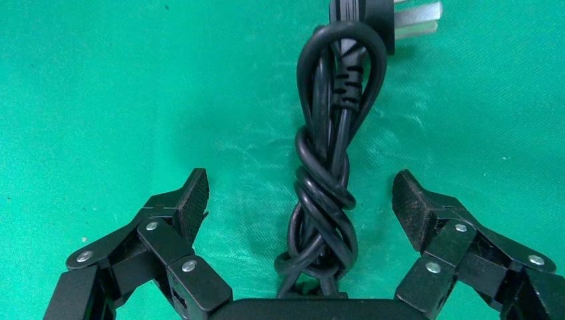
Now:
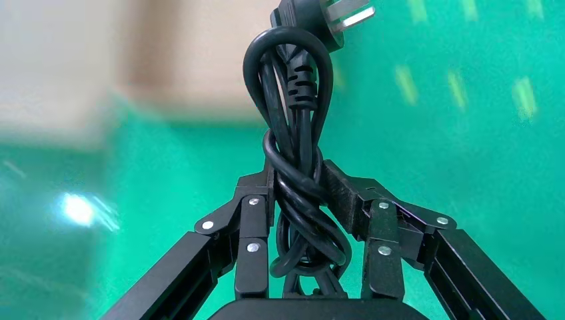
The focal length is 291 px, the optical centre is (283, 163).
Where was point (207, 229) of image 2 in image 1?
on the gripper
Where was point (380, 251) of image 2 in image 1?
on the gripper
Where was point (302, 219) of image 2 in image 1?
moved
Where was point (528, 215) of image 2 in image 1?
[473, 27]
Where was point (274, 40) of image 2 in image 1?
moved
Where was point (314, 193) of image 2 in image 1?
moved
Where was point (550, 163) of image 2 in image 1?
out of view
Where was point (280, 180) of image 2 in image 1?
on the gripper
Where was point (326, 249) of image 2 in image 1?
moved
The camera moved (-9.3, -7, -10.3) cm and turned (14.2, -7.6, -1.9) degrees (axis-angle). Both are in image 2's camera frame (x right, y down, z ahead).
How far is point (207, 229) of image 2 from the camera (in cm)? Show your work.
In image 1: it moves with the camera, so can't triangulate
Depth by eye ≈ 10.7 cm
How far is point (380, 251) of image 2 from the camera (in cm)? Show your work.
In image 1: it moves with the camera, so can't triangulate
Depth by eye ≈ 9.4 cm
